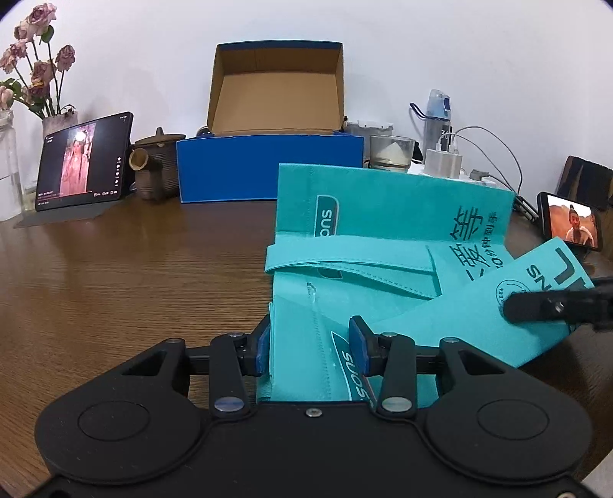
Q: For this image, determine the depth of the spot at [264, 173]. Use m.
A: Around 0.411 meters.
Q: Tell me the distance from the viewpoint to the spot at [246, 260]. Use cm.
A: Around 26.0 centimeters.
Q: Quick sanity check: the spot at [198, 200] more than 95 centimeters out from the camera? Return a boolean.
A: False
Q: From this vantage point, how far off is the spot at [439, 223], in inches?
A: Around 9.3 inches.
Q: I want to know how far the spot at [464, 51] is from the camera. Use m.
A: Around 0.589 meters.
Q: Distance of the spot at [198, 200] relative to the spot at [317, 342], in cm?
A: Around 35.3 centimeters.
